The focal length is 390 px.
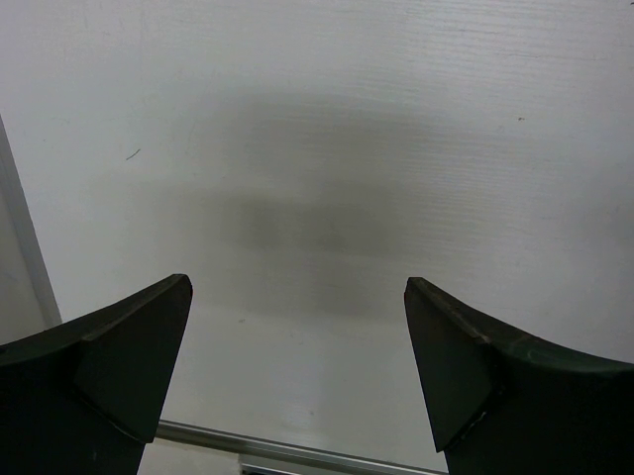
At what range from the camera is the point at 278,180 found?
232mm

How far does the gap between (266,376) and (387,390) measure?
0.095 m

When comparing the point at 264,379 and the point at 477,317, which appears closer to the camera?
the point at 477,317

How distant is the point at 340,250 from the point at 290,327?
0.074 m

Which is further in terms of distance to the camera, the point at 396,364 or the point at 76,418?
the point at 396,364

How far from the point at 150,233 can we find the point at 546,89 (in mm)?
247

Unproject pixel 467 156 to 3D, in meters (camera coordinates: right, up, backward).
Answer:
(0.085, 0.046, -0.209)

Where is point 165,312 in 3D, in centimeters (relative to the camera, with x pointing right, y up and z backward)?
(-4.7, -2.3, -12.8)

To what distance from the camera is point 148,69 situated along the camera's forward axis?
0.702 ft

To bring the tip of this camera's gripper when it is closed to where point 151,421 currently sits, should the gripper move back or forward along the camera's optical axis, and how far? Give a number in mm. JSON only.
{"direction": "back", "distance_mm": 33}

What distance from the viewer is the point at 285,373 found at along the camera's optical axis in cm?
30.6

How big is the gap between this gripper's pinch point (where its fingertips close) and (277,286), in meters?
0.120

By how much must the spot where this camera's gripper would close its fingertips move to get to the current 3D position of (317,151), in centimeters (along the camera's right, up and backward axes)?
(1.0, 6.7, -7.1)

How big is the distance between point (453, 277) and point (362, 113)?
11.7cm

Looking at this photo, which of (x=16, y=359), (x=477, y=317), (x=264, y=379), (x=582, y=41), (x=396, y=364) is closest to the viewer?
(x=16, y=359)

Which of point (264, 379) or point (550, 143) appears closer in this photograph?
point (550, 143)

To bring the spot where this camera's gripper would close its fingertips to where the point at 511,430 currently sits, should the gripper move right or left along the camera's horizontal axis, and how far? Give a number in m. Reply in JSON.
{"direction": "right", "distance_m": 0.043}

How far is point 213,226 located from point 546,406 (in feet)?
0.724

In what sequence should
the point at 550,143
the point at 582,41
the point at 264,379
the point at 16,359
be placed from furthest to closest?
the point at 264,379 → the point at 550,143 → the point at 582,41 → the point at 16,359

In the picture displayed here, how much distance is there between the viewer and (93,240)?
0.901ft

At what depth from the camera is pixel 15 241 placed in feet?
0.952

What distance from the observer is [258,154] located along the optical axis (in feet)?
0.744

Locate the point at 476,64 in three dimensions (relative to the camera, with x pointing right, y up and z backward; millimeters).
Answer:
(82, 86, -188)

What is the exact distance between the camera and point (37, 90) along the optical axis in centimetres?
22.9

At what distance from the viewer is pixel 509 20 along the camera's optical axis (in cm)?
17.7

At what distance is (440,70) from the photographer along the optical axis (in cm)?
19.2

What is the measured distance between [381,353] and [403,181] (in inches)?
5.15
